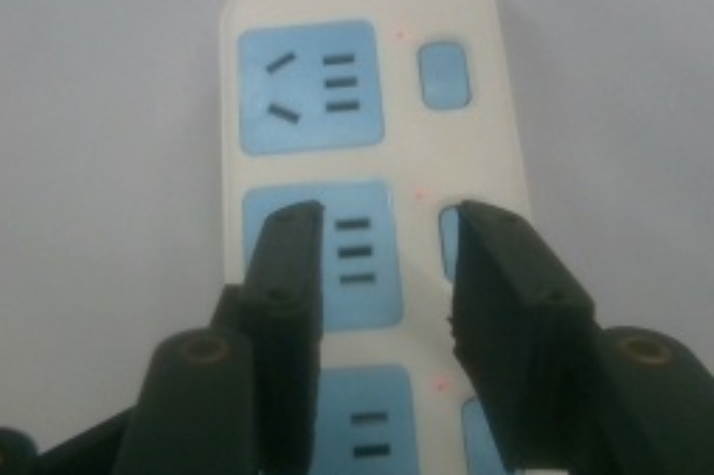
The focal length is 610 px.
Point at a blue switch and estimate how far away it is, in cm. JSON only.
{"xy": [442, 54], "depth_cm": 15.2}
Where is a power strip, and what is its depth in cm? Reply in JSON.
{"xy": [369, 111], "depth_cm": 14.8}
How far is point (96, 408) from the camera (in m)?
0.161
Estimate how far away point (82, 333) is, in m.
0.166
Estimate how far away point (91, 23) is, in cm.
19.1
